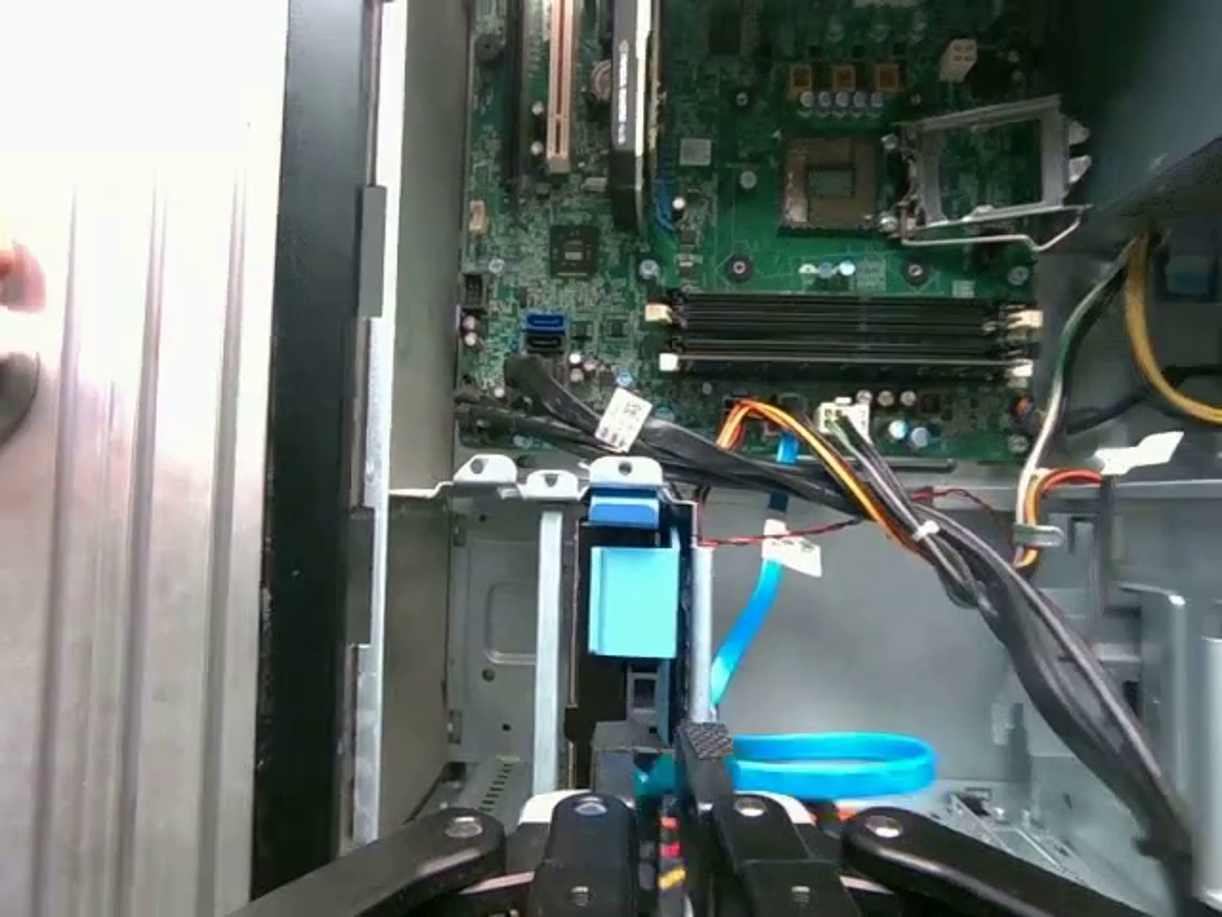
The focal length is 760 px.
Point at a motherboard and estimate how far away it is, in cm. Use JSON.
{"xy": [787, 201], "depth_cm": 32.4}
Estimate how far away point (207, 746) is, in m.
0.35
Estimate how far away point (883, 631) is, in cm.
33.3
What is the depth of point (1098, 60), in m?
0.29
